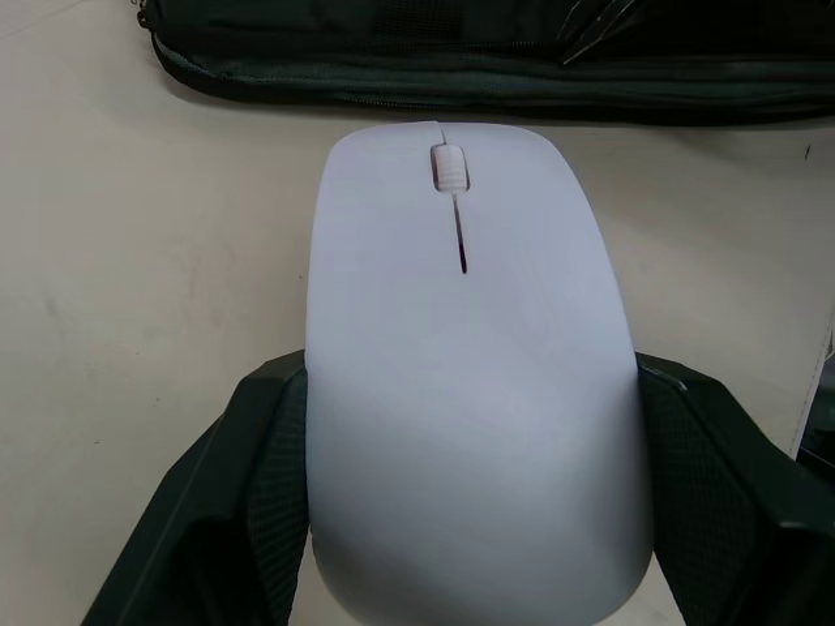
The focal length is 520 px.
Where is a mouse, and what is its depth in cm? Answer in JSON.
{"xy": [476, 462], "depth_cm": 7.2}
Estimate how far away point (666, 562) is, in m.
0.073
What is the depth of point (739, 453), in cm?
6.2
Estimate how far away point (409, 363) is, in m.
0.079
